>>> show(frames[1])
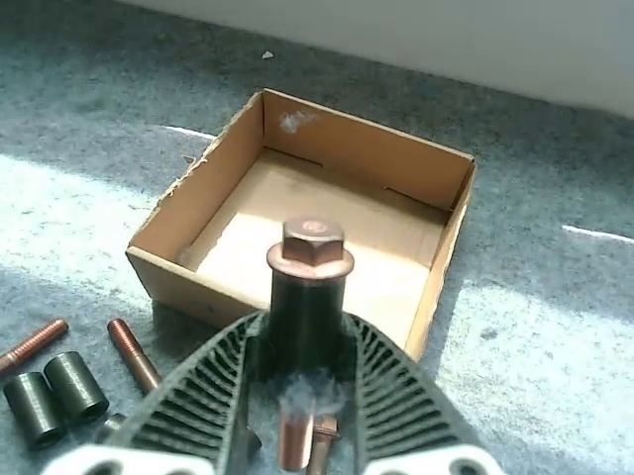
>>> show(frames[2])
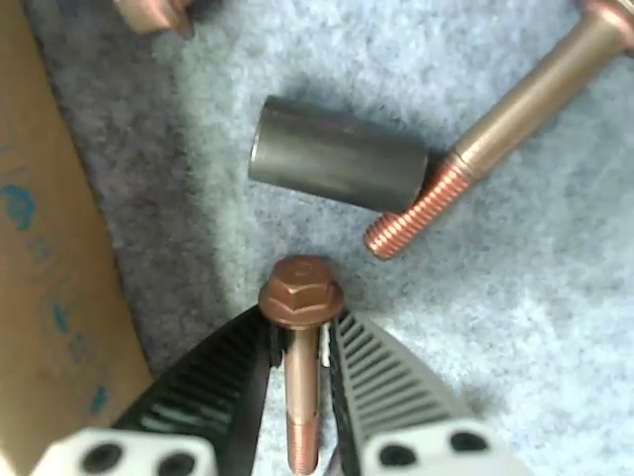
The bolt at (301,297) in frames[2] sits 10.1 cm from the camera.
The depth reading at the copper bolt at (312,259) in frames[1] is 9.9 cm.
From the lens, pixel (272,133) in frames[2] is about 8.8 cm away.
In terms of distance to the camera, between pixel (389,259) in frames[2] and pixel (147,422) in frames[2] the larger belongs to pixel (389,259) in frames[2].
